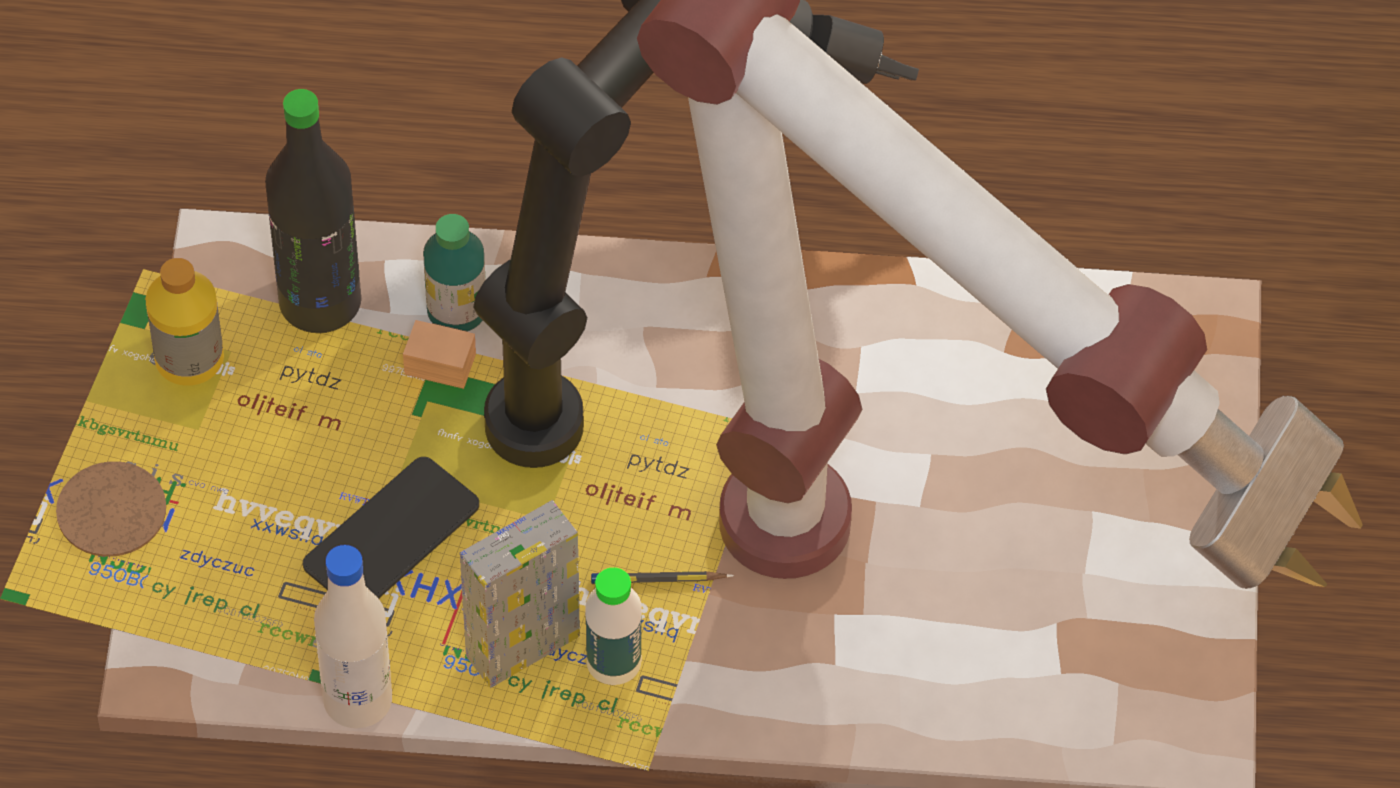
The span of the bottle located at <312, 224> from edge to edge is 7 centimetres.
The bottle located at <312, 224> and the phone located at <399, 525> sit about 28 centimetres from each other.
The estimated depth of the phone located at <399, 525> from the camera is 427 centimetres.
